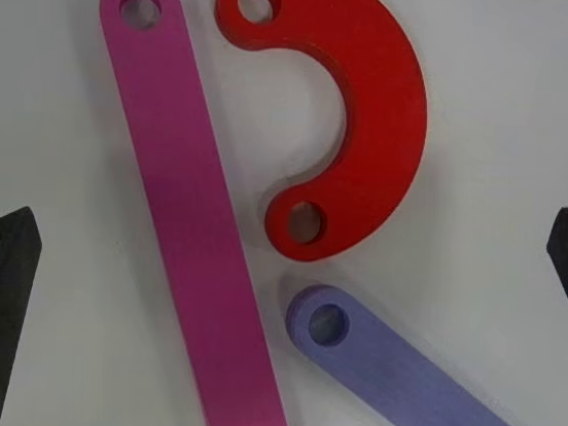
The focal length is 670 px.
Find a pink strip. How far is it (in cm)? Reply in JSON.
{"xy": [198, 245], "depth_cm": 14.7}
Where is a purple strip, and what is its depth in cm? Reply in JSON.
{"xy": [424, 397], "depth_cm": 16.2}
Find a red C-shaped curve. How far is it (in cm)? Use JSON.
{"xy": [361, 99], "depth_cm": 15.3}
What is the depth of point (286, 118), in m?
0.16
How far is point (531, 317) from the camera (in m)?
0.17
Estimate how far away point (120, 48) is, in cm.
14.2
